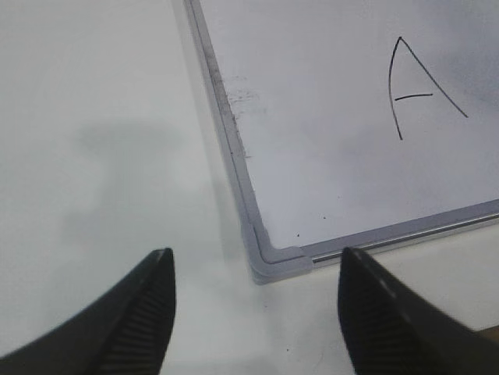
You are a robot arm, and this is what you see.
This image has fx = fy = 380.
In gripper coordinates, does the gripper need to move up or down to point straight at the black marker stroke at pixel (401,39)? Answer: up
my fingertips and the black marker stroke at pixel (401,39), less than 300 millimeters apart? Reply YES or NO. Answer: NO
